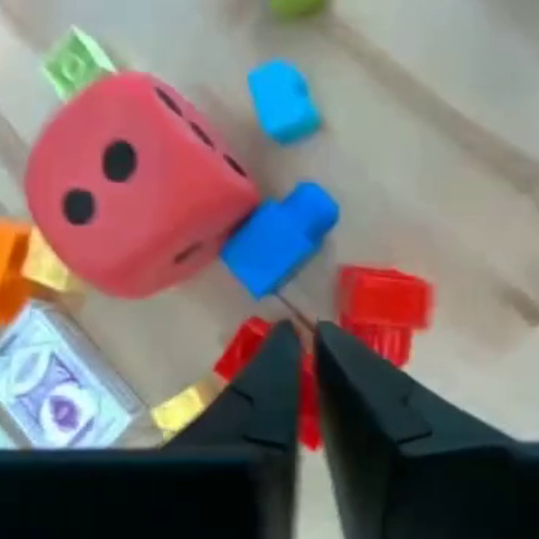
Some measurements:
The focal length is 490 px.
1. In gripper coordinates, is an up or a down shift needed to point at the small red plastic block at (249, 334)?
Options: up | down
down
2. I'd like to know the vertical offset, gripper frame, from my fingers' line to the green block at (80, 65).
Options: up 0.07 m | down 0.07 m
up 0.07 m
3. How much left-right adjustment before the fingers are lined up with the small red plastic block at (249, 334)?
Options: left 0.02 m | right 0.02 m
left 0.02 m
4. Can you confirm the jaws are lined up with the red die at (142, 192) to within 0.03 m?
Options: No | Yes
No
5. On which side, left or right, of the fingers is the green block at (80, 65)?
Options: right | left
left
